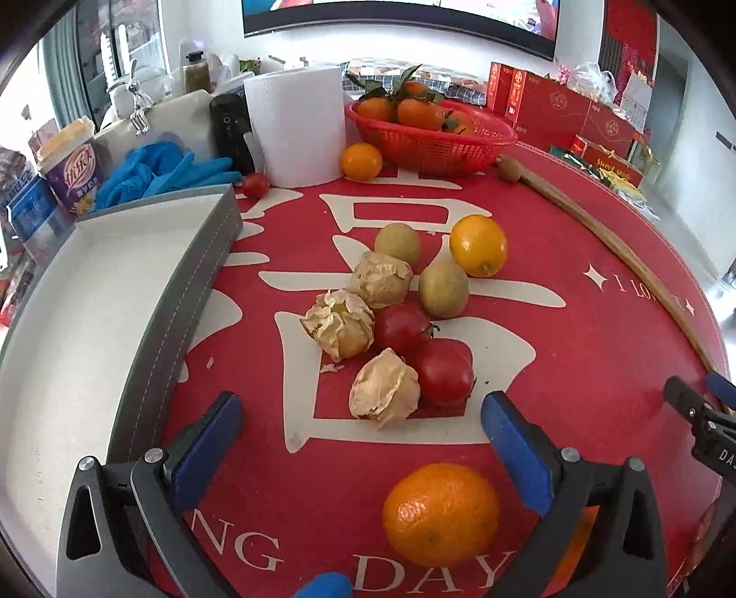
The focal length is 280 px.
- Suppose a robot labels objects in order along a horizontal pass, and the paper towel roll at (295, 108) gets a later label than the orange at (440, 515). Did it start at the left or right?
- Right
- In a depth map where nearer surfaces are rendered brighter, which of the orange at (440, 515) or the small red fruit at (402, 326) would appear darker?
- The small red fruit
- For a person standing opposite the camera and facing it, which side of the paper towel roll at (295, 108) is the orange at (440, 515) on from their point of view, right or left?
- Left
